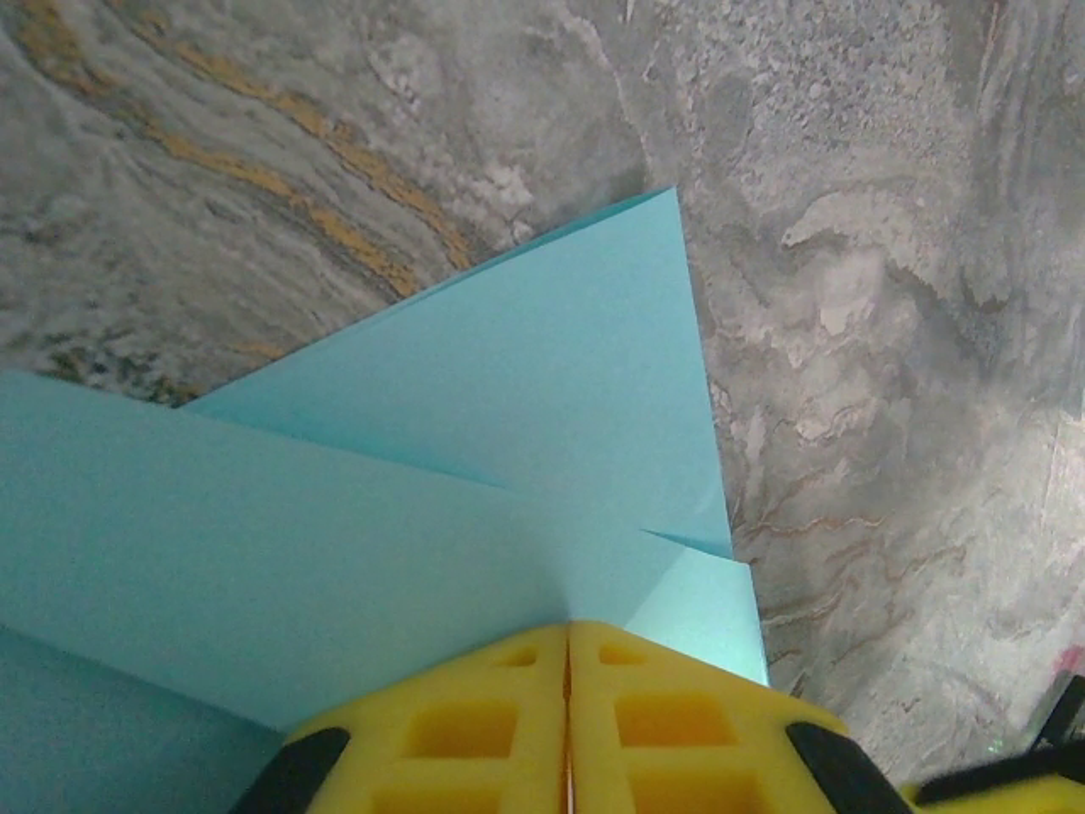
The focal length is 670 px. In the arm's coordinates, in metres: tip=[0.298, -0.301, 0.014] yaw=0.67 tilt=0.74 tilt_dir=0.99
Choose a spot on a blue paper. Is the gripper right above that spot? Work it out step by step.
Blue paper: pixel (265, 575)
Where the gripper would land: (556, 656)
Gap right in the picture ≈ -0.037 m
Gap up in the picture ≈ 0.026 m
Picture right, in the arm's axes = (cos(yaw), sin(yaw)) = (cos(0.67), sin(0.67)) = (0.784, 0.621)
Picture up, in the arm's axes = (-sin(yaw), cos(yaw)) = (-0.621, 0.784)
Move = gap right × picture right + gap up × picture up = -0.037 × (0.784, 0.621) + 0.026 × (-0.621, 0.784) = (-0.045, -0.003) m
New position = tip + move = (0.298, -0.301) + (-0.045, -0.003) = (0.253, -0.304) m
Length of the move = √((-0.045)² + (-0.003)²) = 0.045 m
Lined up (within 0.02 m)? 0.045 ≥ 0.02, so no
